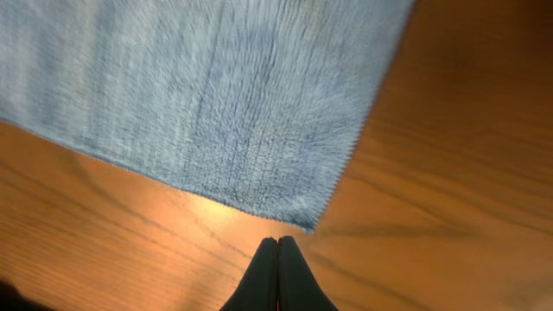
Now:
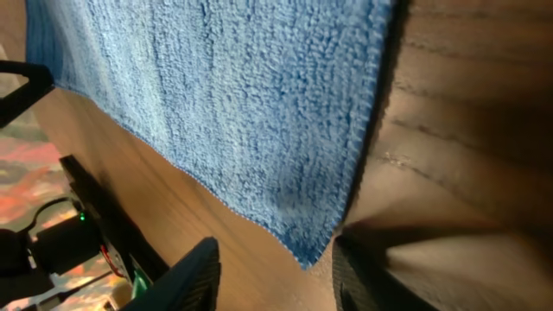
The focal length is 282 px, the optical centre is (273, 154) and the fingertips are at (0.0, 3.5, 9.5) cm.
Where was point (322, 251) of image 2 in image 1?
[317, 223]
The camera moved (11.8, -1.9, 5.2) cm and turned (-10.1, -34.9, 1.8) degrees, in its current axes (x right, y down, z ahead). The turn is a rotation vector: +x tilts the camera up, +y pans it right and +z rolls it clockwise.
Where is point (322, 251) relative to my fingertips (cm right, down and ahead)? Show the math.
In image 1: (317, 223)
Lens distortion: small
Corrected for the turn = (317, 223) rotated by (10.1, 34.9, -1.8) degrees = (540, 180)
Parallax in x = 540 - 322 = 218 px
Pixels from centre = 540 - 273 = 267 px
Depth = (focal length * move right - pixels from centre * move ahead) / parallax = (282 * 11.8 - 267 * 5.2) / 218 = (3327.6 - 1388.4) / 218 = 1939.2 / 218 = 8.9 cm
Right of the camera = (x - centre x) * depth / focal length = (322 - 273) * 8.9 / 282 = 1.5 cm
Down from the camera = (y - centre y) * depth / focal length = (251 - 154) * 8.9 / 282 = 3.1 cm
Offset = (right, down, depth) - fingertips = (1.5, 3.1, 8.9) - (0.0, 3.5, 9.5) = (1.5, -0.4, -0.6) cm
Between the fingers? yes
